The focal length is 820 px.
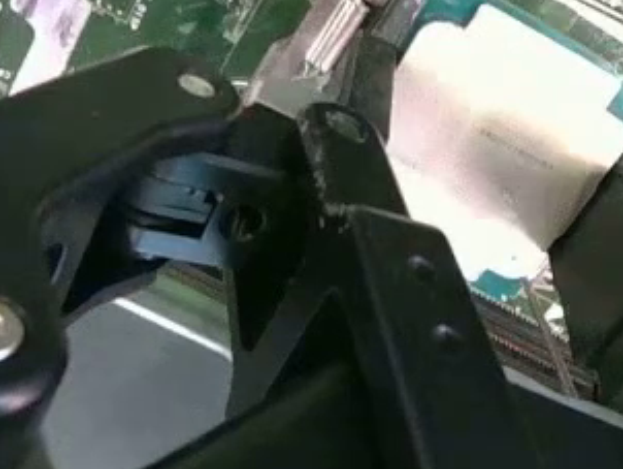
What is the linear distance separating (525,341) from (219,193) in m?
0.145

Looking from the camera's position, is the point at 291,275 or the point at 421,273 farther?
the point at 291,275

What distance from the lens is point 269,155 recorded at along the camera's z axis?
4.36 inches

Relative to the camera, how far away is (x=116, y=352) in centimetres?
21.7

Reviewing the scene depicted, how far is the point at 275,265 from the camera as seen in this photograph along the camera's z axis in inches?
4.45

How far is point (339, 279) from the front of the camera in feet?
0.289

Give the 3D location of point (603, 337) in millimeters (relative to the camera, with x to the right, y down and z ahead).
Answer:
(47, 17, 127)

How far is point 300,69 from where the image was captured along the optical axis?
7.35 inches

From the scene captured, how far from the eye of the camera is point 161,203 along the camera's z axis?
0.106 m

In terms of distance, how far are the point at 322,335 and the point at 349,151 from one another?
0.027m

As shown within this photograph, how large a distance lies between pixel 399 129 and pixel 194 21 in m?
0.073

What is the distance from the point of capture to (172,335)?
230 millimetres

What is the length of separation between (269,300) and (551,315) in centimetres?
13.6

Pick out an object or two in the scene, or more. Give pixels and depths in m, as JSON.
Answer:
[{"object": "cpu", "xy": [500, 129], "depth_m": 0.141}]

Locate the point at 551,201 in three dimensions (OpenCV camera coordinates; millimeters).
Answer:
(44, -6, 147)

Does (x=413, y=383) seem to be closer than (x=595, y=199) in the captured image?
Yes

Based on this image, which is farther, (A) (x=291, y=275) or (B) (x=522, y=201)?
(B) (x=522, y=201)

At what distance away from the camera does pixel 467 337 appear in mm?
80
